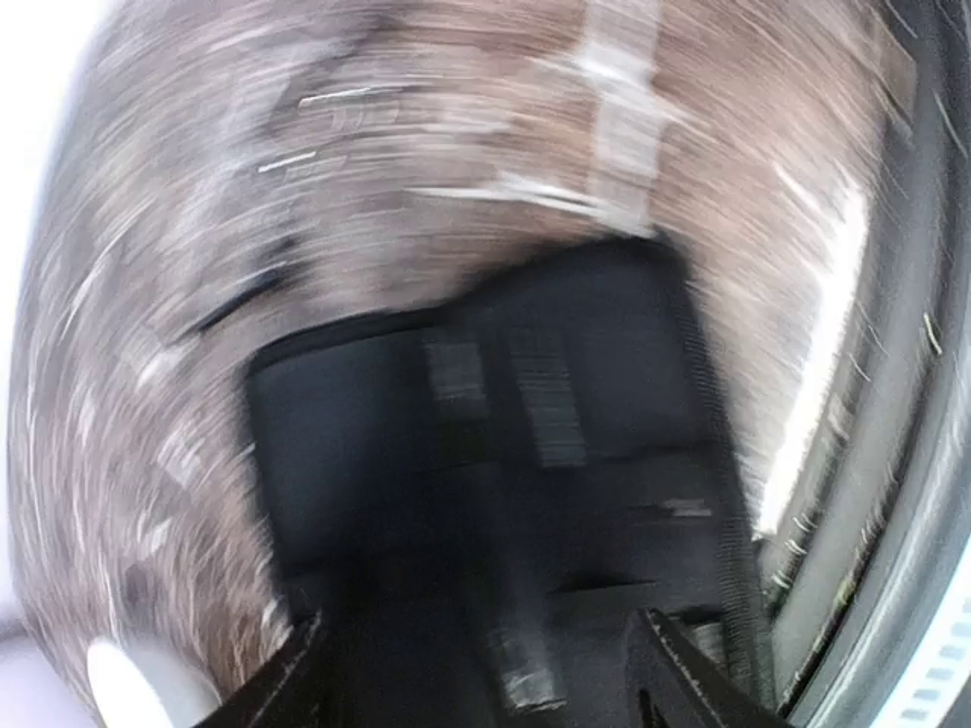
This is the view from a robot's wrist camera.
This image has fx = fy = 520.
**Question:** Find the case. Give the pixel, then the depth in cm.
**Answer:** x=501, y=439, 20 cm

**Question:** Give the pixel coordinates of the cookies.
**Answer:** No cookies in view, so I can't say.

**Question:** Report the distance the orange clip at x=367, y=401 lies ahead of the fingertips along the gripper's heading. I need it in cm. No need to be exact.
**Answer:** I can't spot any orange clip.

